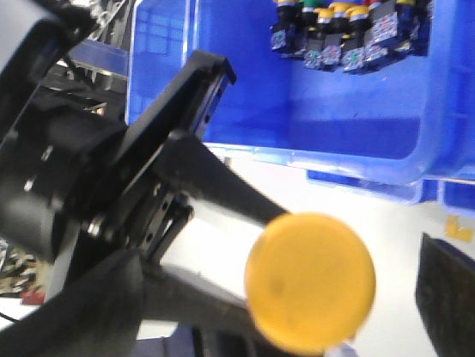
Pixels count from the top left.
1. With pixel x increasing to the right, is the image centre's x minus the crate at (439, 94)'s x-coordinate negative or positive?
negative
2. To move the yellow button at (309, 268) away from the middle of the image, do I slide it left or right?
right
